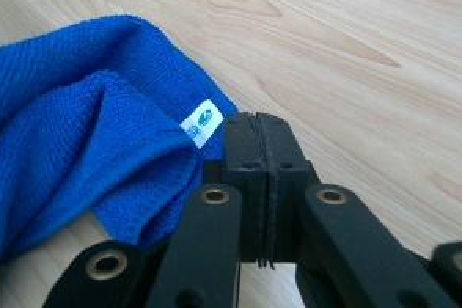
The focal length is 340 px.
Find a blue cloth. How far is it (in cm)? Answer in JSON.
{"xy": [38, 137], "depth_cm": 10.6}
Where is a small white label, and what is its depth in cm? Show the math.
Position in the image: (201, 123)
Edge pixels: (193, 113), (213, 133)
Size in pixels = √((213 − 193)² + (133 − 113)²) = 28 px
Actual size ≈ 1.1 cm
Depth = focal length × actual size / size in pixels = 340 × 1.1 / 28 = 13.4 cm
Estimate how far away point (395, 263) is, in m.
0.051
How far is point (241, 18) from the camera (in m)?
0.206
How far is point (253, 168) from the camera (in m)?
0.078
